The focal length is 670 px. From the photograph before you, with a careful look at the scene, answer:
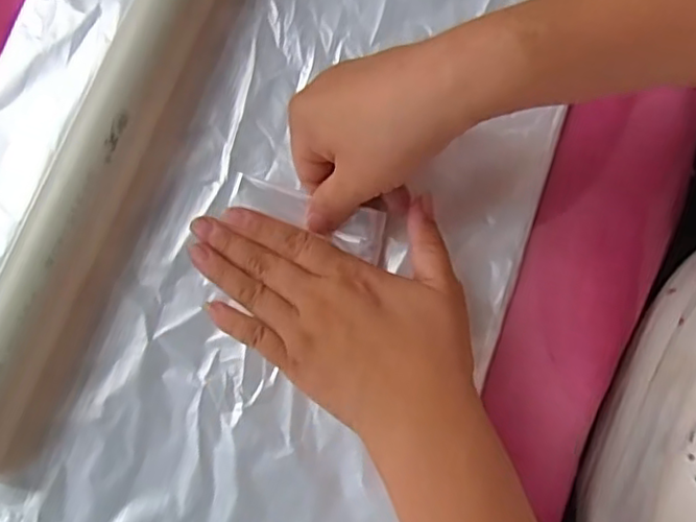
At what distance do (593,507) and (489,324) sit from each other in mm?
116

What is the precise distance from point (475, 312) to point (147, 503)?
0.189 metres

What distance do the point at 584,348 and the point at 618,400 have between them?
4.2cm

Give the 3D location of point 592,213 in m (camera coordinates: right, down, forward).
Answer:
(0.132, -0.027, 0.369)

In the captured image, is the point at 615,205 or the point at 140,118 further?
the point at 615,205

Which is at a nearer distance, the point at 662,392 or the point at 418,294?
the point at 418,294

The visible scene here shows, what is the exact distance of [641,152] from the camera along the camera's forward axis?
0.370 metres

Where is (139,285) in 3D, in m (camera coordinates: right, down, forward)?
(-0.110, 0.012, 0.352)

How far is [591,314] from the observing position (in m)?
0.367

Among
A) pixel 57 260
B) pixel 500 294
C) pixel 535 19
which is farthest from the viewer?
pixel 500 294

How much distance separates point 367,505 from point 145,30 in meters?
0.263

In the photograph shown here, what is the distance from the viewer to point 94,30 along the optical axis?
1.184ft

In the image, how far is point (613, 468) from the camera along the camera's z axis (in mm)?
371

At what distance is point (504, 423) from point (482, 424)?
0.183ft

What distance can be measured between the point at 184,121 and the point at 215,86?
0.026 metres

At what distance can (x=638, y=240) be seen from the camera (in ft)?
1.221

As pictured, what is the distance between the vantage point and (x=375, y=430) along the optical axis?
11.76 inches

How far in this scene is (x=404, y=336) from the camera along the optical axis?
0.308 m

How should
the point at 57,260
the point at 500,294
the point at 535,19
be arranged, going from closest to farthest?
the point at 535,19 < the point at 57,260 < the point at 500,294

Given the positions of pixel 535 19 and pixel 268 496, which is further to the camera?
pixel 268 496

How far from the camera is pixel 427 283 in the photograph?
0.327 m

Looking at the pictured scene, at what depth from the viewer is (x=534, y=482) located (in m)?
0.344

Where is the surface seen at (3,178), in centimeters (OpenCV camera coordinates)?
(-18.4, -4.5, 35.1)
